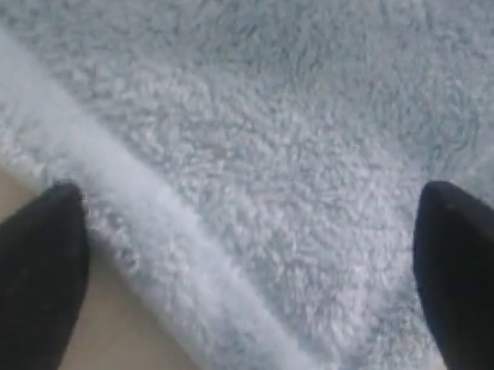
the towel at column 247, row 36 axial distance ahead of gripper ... 3.1 cm
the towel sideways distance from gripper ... Left 0.2 cm
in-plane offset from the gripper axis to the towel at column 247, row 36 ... Left 0.2 cm, then up 3.8 cm
